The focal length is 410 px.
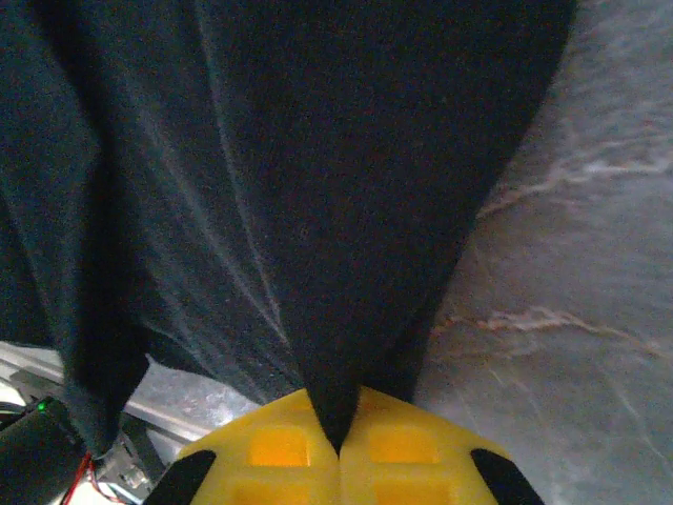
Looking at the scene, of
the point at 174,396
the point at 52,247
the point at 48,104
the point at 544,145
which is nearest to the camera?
the point at 544,145

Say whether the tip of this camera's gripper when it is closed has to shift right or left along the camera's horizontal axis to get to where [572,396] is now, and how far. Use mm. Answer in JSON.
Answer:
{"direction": "right", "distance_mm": 45}

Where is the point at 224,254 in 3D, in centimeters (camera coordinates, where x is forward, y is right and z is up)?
(11.9, -3.4, -0.1)

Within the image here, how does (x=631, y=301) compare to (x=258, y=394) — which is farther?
(x=258, y=394)

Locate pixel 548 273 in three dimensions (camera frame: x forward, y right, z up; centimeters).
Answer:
(7.2, 3.7, -0.4)

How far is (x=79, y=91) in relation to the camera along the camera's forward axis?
129mm

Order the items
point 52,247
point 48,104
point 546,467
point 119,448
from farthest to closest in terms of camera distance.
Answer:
point 119,448, point 52,247, point 48,104, point 546,467

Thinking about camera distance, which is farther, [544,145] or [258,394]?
[258,394]

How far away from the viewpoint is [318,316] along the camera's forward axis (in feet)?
0.277

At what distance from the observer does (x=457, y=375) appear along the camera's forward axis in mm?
93

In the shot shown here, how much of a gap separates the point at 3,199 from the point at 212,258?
0.111m

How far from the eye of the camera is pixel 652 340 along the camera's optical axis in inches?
2.66

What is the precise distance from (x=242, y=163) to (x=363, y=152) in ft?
0.082

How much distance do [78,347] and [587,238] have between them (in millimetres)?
175

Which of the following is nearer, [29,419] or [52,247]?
[52,247]

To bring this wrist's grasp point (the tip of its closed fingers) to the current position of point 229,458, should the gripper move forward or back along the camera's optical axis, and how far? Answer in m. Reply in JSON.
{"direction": "back", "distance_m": 0.031}

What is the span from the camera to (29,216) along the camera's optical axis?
0.537 ft

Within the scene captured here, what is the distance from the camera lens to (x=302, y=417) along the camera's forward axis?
0.244ft

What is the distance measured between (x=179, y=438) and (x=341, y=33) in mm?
218

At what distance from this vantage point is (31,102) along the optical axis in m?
0.142

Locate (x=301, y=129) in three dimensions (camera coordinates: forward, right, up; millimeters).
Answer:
(77, -7, 22)

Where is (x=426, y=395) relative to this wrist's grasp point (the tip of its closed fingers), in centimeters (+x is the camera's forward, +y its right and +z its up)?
(0.9, 2.1, -0.1)

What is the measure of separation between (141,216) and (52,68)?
52 mm

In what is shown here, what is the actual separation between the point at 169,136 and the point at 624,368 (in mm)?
116

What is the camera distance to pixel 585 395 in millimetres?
78

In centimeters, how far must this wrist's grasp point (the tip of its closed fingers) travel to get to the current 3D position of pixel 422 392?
2.1

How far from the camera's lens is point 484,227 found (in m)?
0.075
